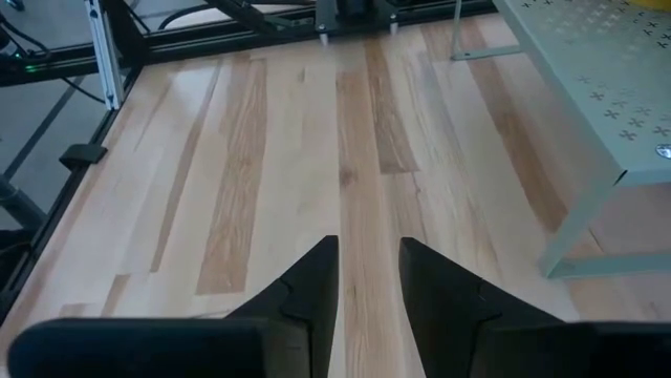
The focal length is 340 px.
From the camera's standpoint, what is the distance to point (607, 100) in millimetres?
189

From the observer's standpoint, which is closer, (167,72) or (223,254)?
(223,254)

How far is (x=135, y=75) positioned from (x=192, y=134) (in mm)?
208

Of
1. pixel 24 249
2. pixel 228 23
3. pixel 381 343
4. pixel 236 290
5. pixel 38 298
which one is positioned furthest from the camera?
pixel 228 23

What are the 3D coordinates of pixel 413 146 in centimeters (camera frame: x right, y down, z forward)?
(7.8, -5.0, 37.0)

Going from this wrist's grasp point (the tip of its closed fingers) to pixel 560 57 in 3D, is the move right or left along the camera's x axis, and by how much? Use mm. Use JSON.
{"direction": "right", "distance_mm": 130}

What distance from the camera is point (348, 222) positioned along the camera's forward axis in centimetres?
32.5

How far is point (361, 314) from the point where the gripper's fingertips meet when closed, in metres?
0.180

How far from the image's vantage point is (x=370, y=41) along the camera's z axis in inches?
19.92

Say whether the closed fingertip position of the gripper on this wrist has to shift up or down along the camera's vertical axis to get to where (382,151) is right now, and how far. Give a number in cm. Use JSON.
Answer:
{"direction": "up", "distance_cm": 6.3}

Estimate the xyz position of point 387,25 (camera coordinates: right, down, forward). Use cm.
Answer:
(6.8, -24.6, 50.3)

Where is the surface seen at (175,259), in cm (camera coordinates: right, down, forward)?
(-16.0, 6.5, 32.6)

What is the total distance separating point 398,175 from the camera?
13.75 inches

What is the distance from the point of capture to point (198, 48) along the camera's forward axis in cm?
54.1

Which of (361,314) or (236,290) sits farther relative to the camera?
(236,290)

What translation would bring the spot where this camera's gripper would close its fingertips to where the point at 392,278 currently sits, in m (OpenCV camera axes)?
(0.032, 0.054, 0.176)

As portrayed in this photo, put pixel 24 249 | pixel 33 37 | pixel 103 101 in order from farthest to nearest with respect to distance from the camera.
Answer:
pixel 33 37 → pixel 103 101 → pixel 24 249

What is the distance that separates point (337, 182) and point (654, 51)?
0.847ft

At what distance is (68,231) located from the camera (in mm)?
366

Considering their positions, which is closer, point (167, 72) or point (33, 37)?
point (167, 72)

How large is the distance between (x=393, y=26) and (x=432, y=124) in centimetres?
20.3

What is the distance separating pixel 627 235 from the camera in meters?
0.278

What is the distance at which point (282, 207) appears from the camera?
1.135 feet

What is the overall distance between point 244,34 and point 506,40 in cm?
38.9

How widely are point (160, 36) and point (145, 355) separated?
0.656m

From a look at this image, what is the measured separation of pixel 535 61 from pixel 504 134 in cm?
14.4

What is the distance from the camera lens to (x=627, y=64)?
0.205 m
